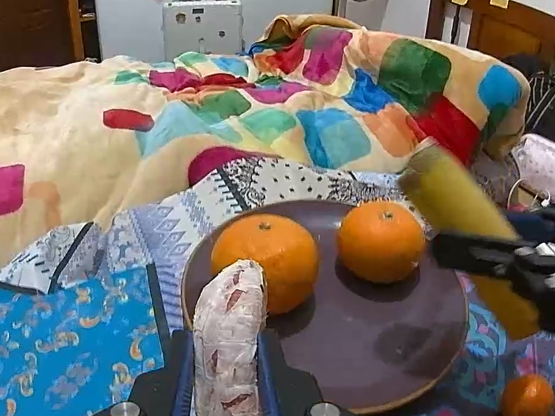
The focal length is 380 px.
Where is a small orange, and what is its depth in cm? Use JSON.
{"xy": [281, 245], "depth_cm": 21.3}
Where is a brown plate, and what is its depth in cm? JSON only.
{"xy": [376, 346], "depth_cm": 21.3}
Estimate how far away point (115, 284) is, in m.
0.265
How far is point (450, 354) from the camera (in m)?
0.186
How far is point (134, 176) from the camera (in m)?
0.445
